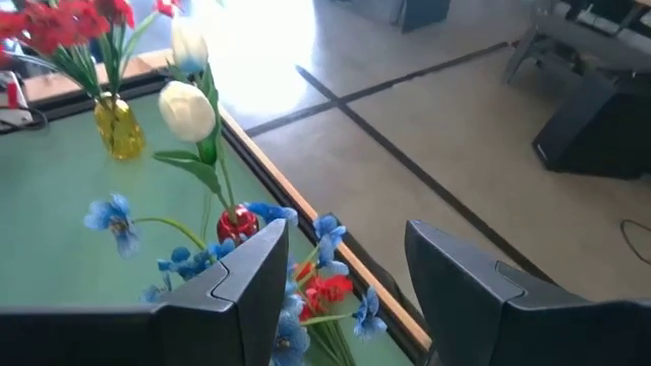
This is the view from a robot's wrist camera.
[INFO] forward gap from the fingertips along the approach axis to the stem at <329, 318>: 235 millimeters
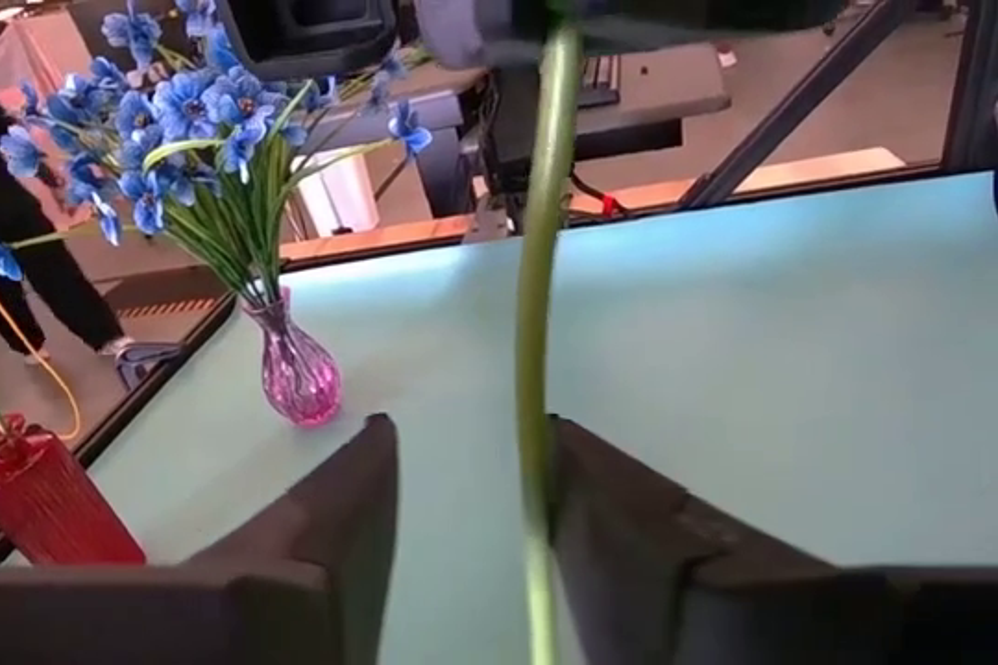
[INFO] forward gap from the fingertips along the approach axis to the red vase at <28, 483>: 189 millimeters
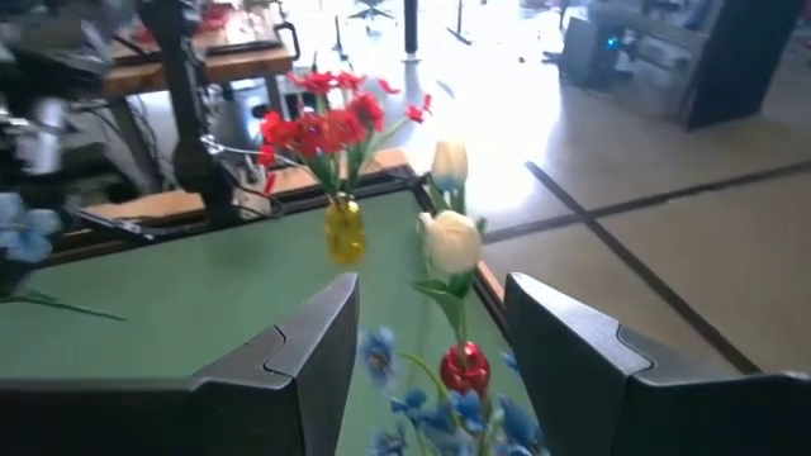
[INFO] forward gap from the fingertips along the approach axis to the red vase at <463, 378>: 220 millimeters
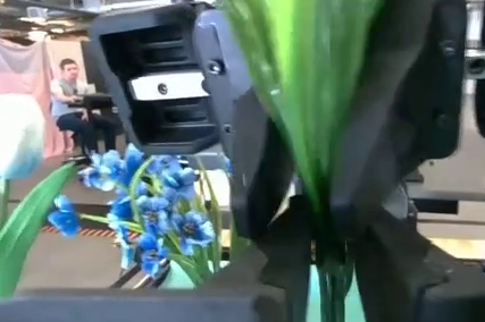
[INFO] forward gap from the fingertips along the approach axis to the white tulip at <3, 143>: 86 millimeters
